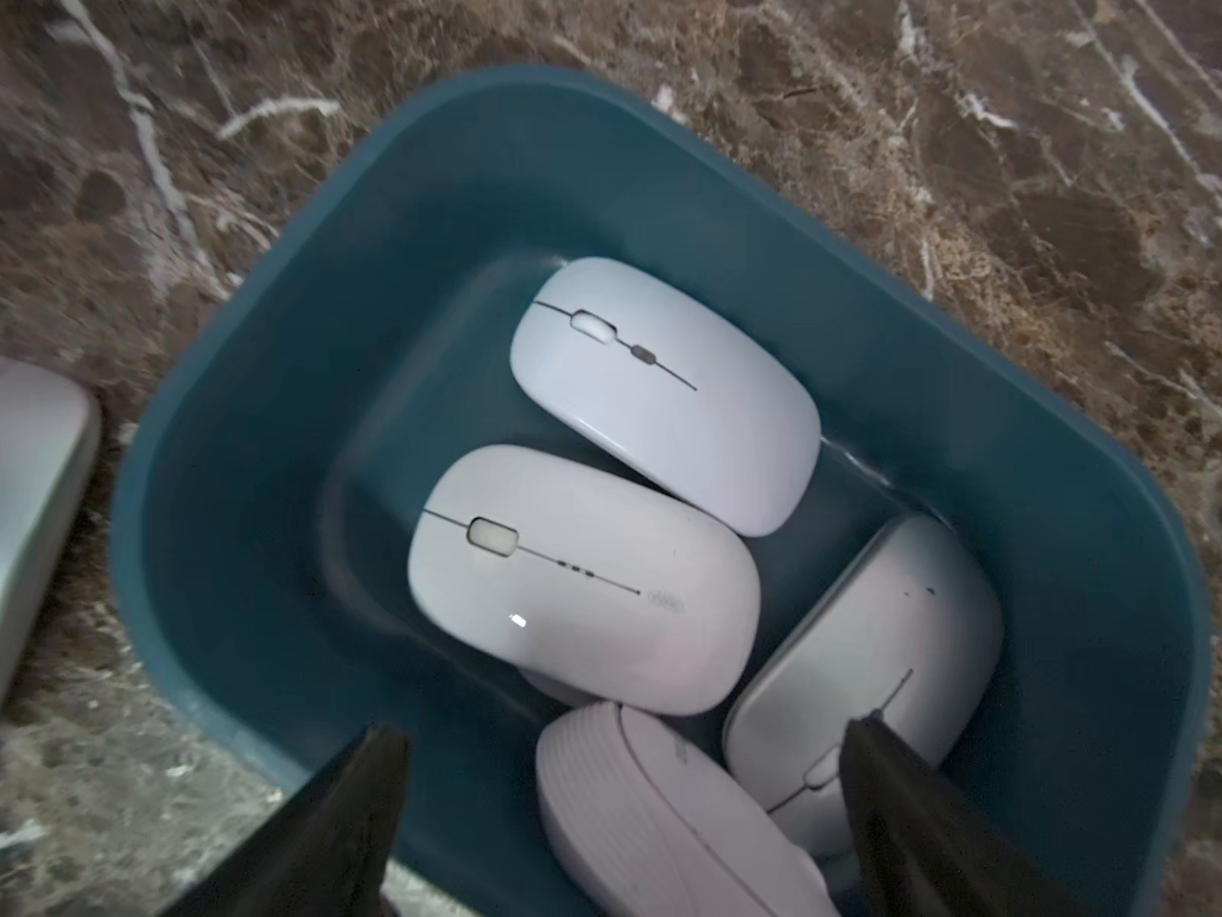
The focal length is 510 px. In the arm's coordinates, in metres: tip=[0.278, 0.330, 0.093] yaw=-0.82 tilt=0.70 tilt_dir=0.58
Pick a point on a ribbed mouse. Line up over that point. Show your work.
Ribbed mouse: pixel (651, 818)
Where the gripper would land: (598, 703)
Gap right in the image: about 0.011 m
Gap up in the image: about -0.019 m
Image right, in the arm's axes = (cos(yaw), sin(yaw)) = (cos(-0.82), sin(-0.82)) = (0.682, -0.731)
Image up, in the arm's axes = (-sin(yaw), cos(yaw)) = (0.731, 0.682)
Move = gap right * image right + gap up * image up = 0.011 * (0.682, -0.731) + (-0.019) * (0.731, 0.682) = (-0.006, -0.021) m
Goal = tip + move = (0.278, 0.330) + (-0.006, -0.021) = (0.272, 0.309) m
Distance to move = sqrt((-0.006)^2 + (-0.021)^2) = 0.022 m
Lined up already (within 0.02 m)? 0.022 >= 0.02, so no
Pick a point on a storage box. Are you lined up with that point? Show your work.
Storage box: pixel (269, 476)
Where the gripper would land: (598, 703)
Gap right in the image: about -0.089 m
Gap up in the image: about 0.054 m
Image right, in the arm's axes = (cos(yaw), sin(yaw)) = (cos(-0.82), sin(-0.82)) = (0.682, -0.731)
Image up, in the arm's axes = (-sin(yaw), cos(yaw)) = (0.731, 0.682)
Move = gap right * image right + gap up * image up = -0.089 * (0.682, -0.731) + 0.054 * (0.731, 0.682) = (-0.021, 0.102) m
Goal = tip + move = (0.278, 0.330) + (-0.021, 0.102) = (0.257, 0.432) m
Distance to move = sqrt((-0.021)^2 + 0.102^2) = 0.104 m
Lined up (within 0.02 m)? 0.104 >= 0.02, so no
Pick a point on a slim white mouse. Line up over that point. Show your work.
Slim white mouse: pixel (663, 387)
Where the gripper would land: (598, 703)
Gap right in the image: about 0.020 m
Gap up in the image: about 0.086 m
Image right, in the arm's axes = (cos(yaw), sin(yaw)) = (cos(-0.82), sin(-0.82)) = (0.682, -0.731)
Image up, in the arm's axes = (-sin(yaw), cos(yaw)) = (0.731, 0.682)
Move = gap right * image right + gap up * image up = 0.020 * (0.682, -0.731) + 0.086 * (0.731, 0.682) = (0.077, 0.044) m
Goal = tip + move = (0.278, 0.330) + (0.077, 0.044) = (0.355, 0.374) m
Distance to move = sqrt(0.077^2 + 0.044^2) = 0.089 m
Lined up already (within 0.02 m)? 0.089 >= 0.02, so no
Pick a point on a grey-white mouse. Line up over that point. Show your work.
Grey-white mouse: pixel (876, 649)
Where the gripper would land: (598, 703)
Gap right in the image: about 0.087 m
Gap up in the image: about 0.012 m
Image right, in the arm's axes = (cos(yaw), sin(yaw)) = (cos(-0.82), sin(-0.82)) = (0.682, -0.731)
Image up, in the arm's axes = (-sin(yaw), cos(yaw)) = (0.731, 0.682)
Move = gap right * image right + gap up * image up = 0.087 * (0.682, -0.731) + 0.012 * (0.731, 0.682) = (0.068, -0.055) m
Goal = tip + move = (0.278, 0.330) + (0.068, -0.055) = (0.346, 0.275) m
Distance to move = sqrt(0.068^2 + (-0.055)^2) = 0.087 m
Lined up already (within 0.02 m)? 0.087 >= 0.02, so no
